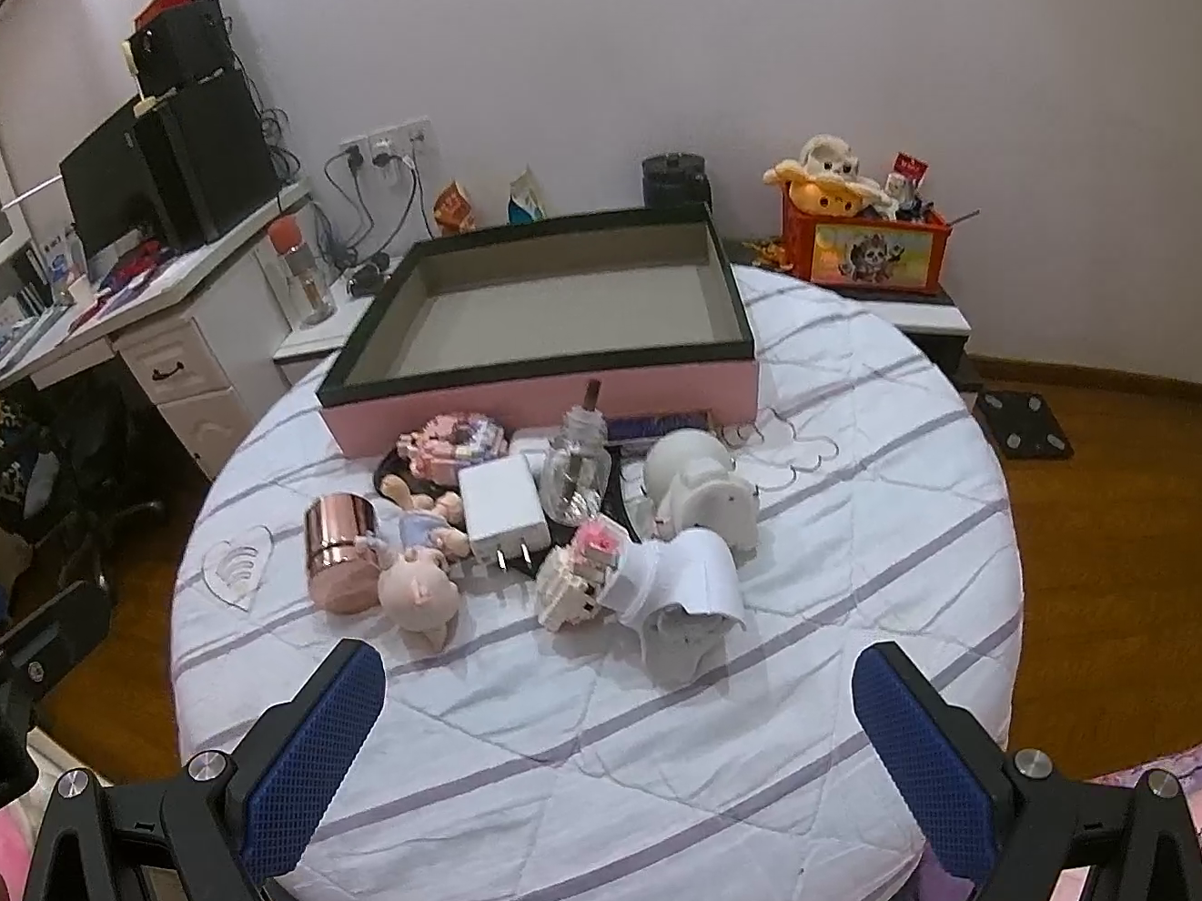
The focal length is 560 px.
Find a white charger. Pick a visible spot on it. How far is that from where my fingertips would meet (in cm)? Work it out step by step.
Where the fingertips would meet: pixel (619, 643), depth: about 12.9 cm
White charger: pixel (501, 507), depth: about 28.2 cm
Ahead = object depth - fingertip depth = 28.2 - 12.9 = 15.3 cm
Right of the fingertips: about -5.9 cm
Down from the fingertips: about -2.7 cm
Straight-line distance = sqrt(ahead^2 + right^2 + down^2) = sqrt(15.3^2 + (-5.9)^2 + (-2.7)^2) = 16.6 cm
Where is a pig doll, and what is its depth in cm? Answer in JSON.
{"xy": [417, 589], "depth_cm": 24.6}
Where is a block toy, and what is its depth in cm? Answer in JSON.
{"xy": [579, 575], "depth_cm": 24.1}
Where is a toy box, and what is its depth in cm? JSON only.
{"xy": [872, 248], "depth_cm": 94.5}
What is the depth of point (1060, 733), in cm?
73.8
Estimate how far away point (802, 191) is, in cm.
89.0
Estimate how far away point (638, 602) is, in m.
0.223
